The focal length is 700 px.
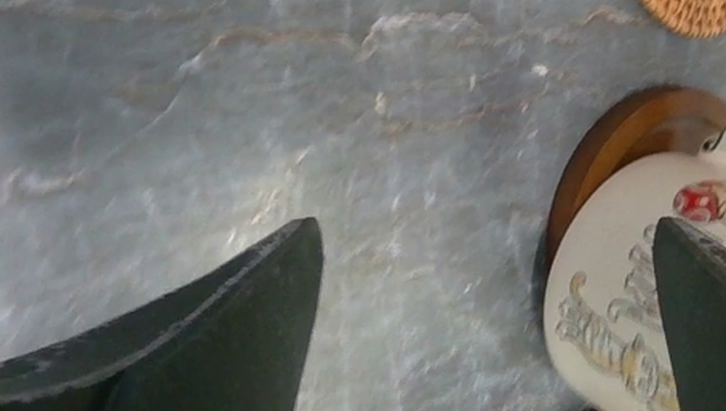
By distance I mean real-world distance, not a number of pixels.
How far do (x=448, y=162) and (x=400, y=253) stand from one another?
0.107 feet

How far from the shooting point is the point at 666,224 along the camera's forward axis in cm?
13.2

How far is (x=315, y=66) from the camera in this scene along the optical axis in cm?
19.4

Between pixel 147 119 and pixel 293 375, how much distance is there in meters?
0.08

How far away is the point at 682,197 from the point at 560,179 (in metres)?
0.05

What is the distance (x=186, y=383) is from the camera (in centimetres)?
9.1

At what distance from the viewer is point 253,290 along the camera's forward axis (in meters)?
0.11

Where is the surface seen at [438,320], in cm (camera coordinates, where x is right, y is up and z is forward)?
(2.6, -3.9, 23.7)

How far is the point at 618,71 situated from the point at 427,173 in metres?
0.09

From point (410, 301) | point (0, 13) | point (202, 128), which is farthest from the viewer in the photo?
point (410, 301)

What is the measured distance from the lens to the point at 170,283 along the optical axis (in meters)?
0.20

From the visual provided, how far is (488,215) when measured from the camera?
0.23 m

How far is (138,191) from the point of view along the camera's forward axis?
0.610ft

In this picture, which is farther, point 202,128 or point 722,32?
point 722,32

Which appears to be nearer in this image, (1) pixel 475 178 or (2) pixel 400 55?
(2) pixel 400 55

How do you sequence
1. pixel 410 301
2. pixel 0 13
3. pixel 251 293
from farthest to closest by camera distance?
pixel 410 301, pixel 0 13, pixel 251 293

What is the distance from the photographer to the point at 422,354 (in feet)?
0.78

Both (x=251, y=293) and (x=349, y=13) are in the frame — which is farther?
(x=349, y=13)

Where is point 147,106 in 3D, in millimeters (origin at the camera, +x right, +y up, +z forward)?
(-52, 25, 181)

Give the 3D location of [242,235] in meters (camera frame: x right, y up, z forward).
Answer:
(-0.032, -0.008, 0.201)

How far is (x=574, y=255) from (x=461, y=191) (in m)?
0.04

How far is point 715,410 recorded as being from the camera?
0.10m

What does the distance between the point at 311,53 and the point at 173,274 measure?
0.225ft
